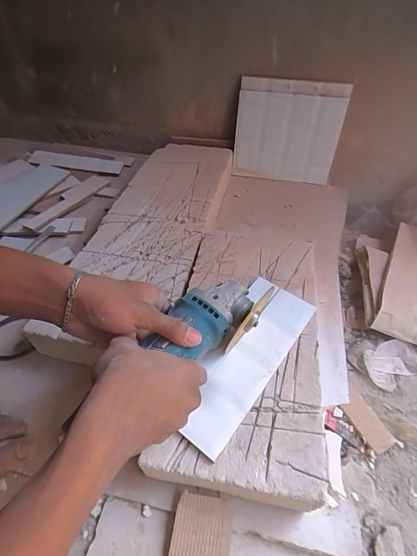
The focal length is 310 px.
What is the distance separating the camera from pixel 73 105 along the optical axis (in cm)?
84.8

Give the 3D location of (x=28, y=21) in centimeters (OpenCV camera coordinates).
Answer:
(-43.3, -61.9, 74.8)

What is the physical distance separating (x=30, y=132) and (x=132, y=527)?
3.398 ft

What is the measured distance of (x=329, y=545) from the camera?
13.28 inches

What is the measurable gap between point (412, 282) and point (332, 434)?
0.404m

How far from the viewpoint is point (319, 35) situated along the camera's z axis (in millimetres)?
597

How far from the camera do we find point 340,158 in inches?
31.91

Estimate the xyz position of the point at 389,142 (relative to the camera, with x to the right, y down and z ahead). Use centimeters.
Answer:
(45.4, -34.0, 77.9)

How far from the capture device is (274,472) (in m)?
0.323

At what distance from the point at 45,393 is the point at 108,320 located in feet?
0.788

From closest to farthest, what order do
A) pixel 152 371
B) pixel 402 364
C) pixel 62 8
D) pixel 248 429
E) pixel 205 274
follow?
pixel 152 371 → pixel 248 429 → pixel 205 274 → pixel 402 364 → pixel 62 8

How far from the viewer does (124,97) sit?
0.808 meters

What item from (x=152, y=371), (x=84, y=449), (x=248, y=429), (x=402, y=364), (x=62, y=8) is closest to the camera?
(x=84, y=449)

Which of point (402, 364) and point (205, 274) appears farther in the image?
point (402, 364)

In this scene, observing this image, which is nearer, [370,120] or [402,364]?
[402,364]

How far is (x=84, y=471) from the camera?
193mm

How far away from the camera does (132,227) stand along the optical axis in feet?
1.894

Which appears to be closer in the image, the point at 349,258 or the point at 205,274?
the point at 205,274

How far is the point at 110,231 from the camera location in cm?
57.0

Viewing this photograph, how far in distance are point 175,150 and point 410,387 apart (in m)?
0.732

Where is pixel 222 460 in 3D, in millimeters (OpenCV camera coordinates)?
(15, 193, 329)

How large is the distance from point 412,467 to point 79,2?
1172 millimetres

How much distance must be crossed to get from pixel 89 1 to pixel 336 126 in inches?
25.29
